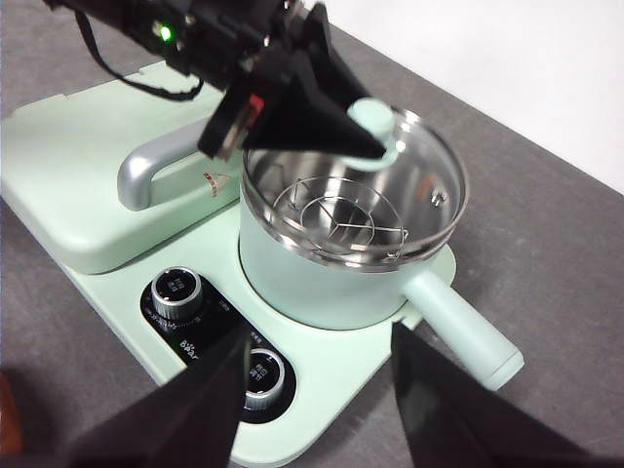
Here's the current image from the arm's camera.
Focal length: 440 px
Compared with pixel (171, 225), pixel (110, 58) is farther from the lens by 24.6 centimetres.
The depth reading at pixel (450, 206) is 30.2 centimetres.
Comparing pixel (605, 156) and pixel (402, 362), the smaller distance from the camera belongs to pixel (402, 362).
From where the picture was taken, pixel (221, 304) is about 32.3 centimetres away.
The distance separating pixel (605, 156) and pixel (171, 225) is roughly 55.5 centimetres.
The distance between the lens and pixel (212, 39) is 23.0 centimetres.
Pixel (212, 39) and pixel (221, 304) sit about 18.1 centimetres from each other.
